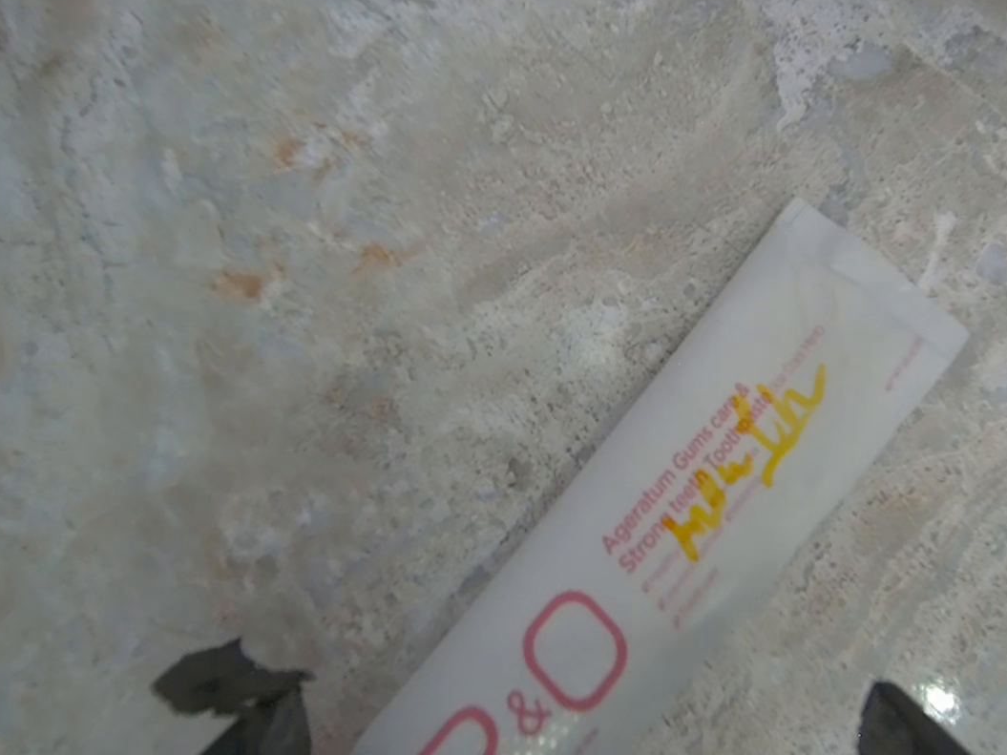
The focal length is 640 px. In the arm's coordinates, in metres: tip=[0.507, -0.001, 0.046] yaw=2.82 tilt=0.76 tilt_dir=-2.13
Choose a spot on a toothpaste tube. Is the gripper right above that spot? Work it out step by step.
Toothpaste tube: at (656, 555)
Where the gripper would land: (569, 674)
Offset right in the image ≈ 0.018 m
Offset up in the image ≈ 0.018 m
Image right, in the arm's axes = (cos(yaw), sin(yaw)) = (cos(2.82), sin(2.82)) = (-0.949, 0.316)
Image up, in the arm's axes = (-sin(yaw), cos(yaw)) = (-0.316, -0.949)
Move = offset right × image right + offset up × image up = 0.018 × (-0.949, 0.316) + 0.018 × (-0.316, -0.949) = (-0.023, -0.011) m
Target = tip + move = (0.507, -0.001) + (-0.023, -0.011) = (0.484, -0.012) m
Distance to move = √((-0.023)² + (-0.011)²) = 0.025 m
Lined up (within 0.02 m)? 0.025 ≥ 0.02, so no
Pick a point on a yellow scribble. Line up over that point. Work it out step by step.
Yellow scribble: at (758, 457)
Where the gripper would land: (569, 674)
Offset right in the image ≈ 0.044 m
Offset up in the image ≈ 0.037 m
Image right, in the arm's axes = (cos(yaw), sin(yaw)) = (cos(2.82), sin(2.82)) = (-0.949, 0.316)
Image up, in the arm's axes = (-sin(yaw), cos(yaw)) = (-0.316, -0.949)
Move = offset right × image right + offset up × image up = 0.044 × (-0.949, 0.316) + 0.037 × (-0.316, -0.949) = (-0.053, -0.021) m
Target = tip + move = (0.507, -0.001) + (-0.053, -0.021) = (0.454, -0.022) m
Distance to move = √((-0.053)² + (-0.021)²) = 0.057 m
Lined up before moving (within 0.02 m)? 0.057 ≥ 0.02, so no
